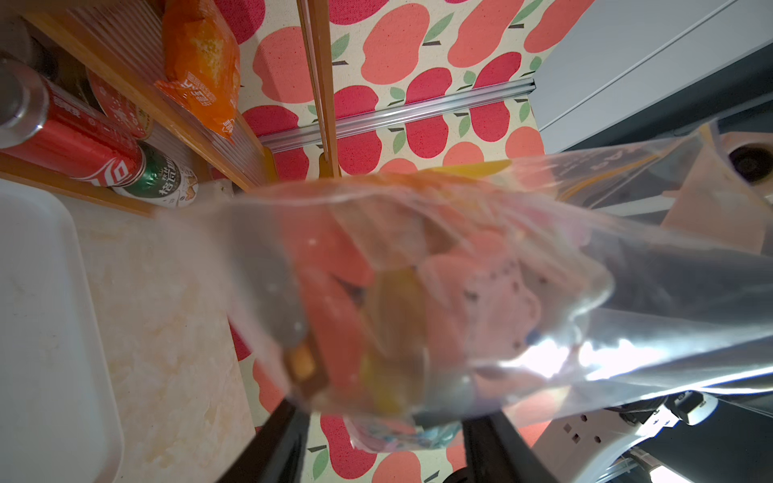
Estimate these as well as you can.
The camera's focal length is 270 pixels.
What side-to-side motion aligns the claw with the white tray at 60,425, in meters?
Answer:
0.270 m left.
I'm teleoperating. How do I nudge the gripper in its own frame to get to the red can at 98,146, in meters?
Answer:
0.256 m left, then 0.046 m up, then 0.190 m forward.
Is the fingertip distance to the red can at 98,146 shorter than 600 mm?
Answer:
Yes.
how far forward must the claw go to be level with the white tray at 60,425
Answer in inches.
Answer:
2.9 in.
